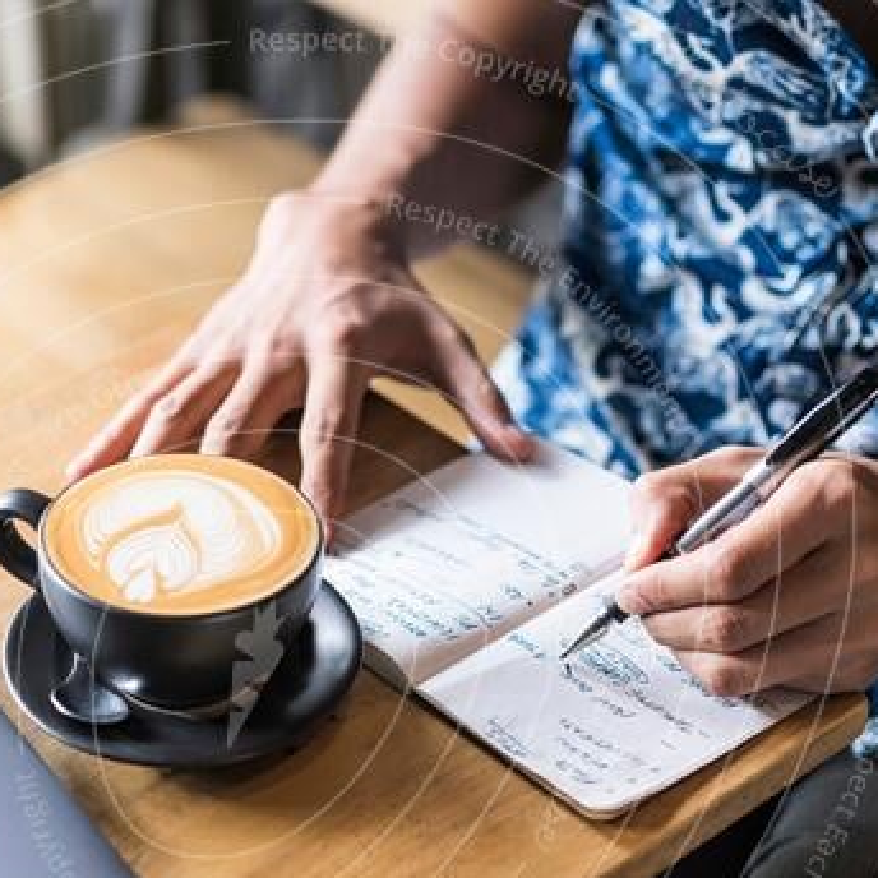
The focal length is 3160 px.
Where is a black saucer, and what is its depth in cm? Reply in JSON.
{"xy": [185, 733], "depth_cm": 121.8}
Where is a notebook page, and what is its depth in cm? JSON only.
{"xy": [595, 708], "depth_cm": 125.4}
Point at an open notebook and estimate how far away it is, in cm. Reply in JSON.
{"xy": [514, 616], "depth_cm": 128.9}
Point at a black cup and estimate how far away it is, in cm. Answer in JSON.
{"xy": [156, 639], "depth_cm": 119.0}
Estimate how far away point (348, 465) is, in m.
1.36
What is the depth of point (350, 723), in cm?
124.3
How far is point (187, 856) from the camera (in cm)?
118.9
